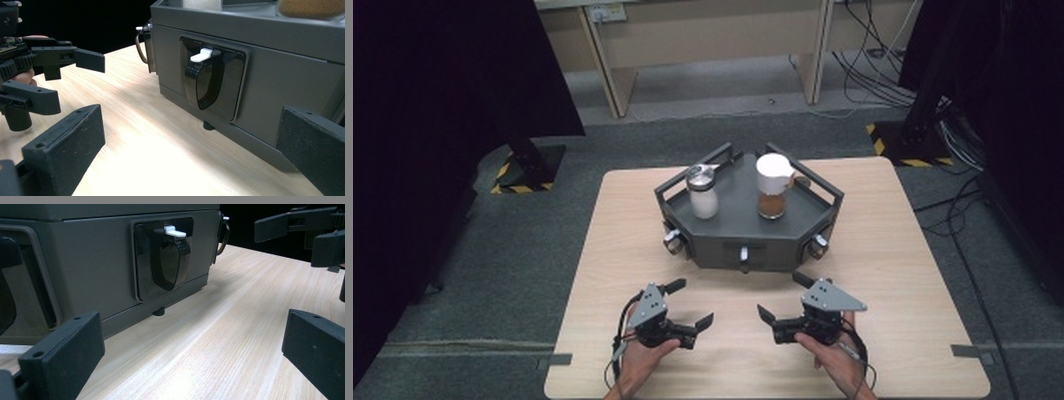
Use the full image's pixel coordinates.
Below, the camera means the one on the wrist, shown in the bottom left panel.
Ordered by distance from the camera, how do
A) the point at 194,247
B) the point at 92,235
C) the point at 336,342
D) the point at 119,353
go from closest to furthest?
the point at 336,342 → the point at 92,235 → the point at 119,353 → the point at 194,247

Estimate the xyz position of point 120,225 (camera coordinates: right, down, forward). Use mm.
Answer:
(-38, -56, 142)

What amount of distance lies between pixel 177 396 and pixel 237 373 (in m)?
0.06

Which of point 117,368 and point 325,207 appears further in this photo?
point 325,207

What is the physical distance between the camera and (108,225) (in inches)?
5.32

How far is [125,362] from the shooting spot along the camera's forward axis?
6.53 inches

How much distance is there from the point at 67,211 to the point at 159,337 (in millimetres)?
129

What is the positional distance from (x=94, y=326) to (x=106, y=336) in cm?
10.1

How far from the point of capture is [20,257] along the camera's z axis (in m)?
0.11

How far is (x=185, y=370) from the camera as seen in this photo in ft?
0.53

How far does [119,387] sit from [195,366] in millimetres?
64

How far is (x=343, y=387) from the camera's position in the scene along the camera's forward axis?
64mm

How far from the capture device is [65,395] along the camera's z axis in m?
0.06

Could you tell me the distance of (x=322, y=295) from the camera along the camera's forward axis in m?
0.30

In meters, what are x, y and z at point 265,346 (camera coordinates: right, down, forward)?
(0.095, 0.045, 0.192)

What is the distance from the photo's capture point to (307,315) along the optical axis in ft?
0.27

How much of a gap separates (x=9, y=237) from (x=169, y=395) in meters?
0.14

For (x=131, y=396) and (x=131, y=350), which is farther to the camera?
(x=131, y=350)

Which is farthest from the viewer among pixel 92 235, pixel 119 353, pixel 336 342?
pixel 119 353

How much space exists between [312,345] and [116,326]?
0.15 metres

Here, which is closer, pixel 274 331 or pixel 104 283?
pixel 104 283

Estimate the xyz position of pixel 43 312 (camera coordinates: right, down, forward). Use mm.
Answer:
(-87, 7, 131)

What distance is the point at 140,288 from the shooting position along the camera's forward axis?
177mm
